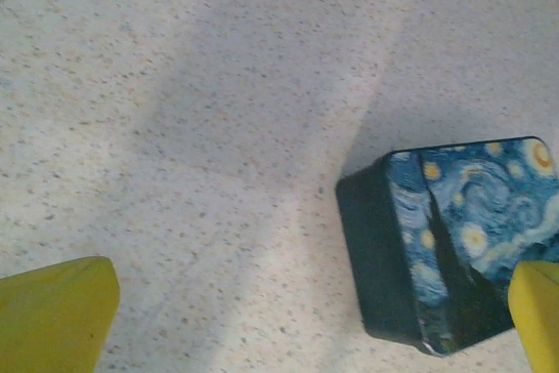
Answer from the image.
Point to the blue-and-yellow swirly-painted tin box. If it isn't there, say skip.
(x=471, y=237)

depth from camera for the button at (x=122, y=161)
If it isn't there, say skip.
skip

